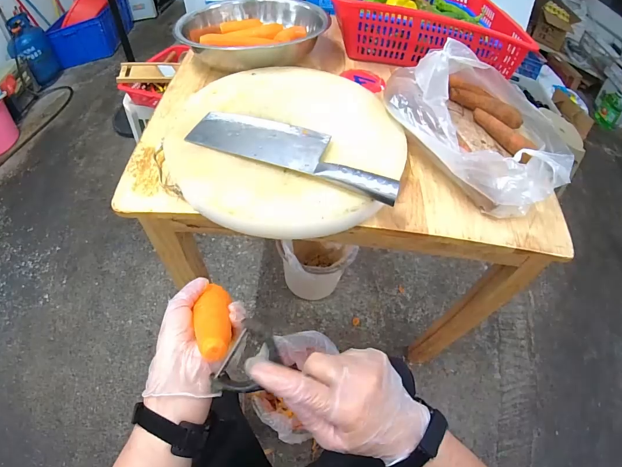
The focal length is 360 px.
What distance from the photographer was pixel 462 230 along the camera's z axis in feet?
1.65

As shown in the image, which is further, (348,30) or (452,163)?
(348,30)

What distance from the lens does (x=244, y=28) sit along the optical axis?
2.461ft

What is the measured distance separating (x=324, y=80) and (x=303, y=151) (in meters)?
0.22

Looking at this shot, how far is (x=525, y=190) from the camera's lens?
0.48 m

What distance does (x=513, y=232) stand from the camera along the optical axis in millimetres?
516

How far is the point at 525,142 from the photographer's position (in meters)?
0.59

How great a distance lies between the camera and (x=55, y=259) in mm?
1157

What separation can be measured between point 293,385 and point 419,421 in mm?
131

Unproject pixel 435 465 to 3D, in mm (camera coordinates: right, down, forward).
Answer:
(125, 201, 264)

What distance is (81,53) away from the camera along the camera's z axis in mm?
1873

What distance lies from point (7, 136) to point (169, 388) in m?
1.97

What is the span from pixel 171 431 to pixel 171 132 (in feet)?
1.42

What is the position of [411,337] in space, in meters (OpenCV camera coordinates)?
(0.369, 0.355, 1.215)

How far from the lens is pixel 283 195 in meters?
0.46

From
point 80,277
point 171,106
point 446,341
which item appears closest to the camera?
point 171,106

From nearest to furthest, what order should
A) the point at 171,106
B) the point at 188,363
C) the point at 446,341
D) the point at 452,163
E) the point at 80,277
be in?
the point at 188,363 → the point at 452,163 → the point at 171,106 → the point at 446,341 → the point at 80,277

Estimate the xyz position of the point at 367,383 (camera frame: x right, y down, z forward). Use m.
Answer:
(0.047, 0.112, 0.254)

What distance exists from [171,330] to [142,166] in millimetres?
329

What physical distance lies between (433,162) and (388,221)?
0.16 m

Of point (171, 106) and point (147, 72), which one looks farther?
point (147, 72)

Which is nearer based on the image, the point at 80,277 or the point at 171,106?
the point at 171,106

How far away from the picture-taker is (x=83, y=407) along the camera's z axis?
2.878ft
